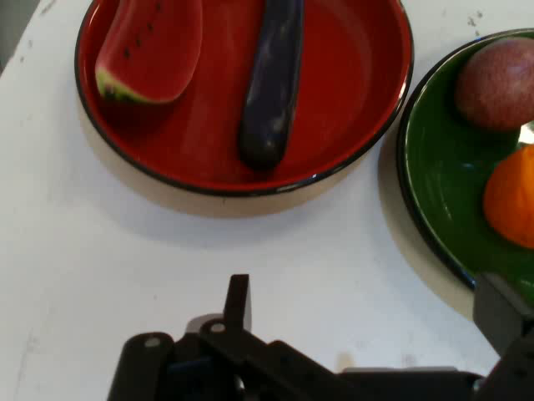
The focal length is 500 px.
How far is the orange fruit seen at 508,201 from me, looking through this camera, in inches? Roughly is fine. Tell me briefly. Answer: Roughly 13 inches.
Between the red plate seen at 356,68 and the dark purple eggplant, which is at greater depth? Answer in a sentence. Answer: The red plate sits farther back.
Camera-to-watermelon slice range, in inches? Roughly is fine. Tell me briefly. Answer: Around 13 inches.
